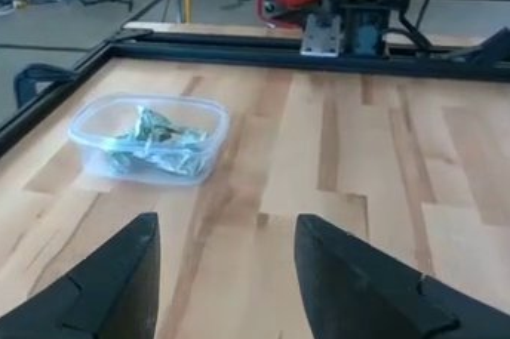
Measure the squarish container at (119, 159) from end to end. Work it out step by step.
Real span ~ 13.8 cm
Endpoints: (68, 135), (221, 143)
Apparent span = sqrt((221 - 68)**2 + (143 - 135)**2) = 153 px
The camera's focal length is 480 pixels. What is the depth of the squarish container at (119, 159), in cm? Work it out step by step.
Distance from the camera = focal length * real span / apparent span = 480 * 13.8 / 153 = 43.3 cm
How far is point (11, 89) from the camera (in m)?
2.753
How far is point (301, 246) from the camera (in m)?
0.101
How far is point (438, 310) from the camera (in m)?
0.063
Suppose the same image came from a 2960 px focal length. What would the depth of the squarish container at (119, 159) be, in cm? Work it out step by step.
Distance from the camera = focal length * real span / apparent span = 2960 * 13.8 / 153 = 267.0 cm
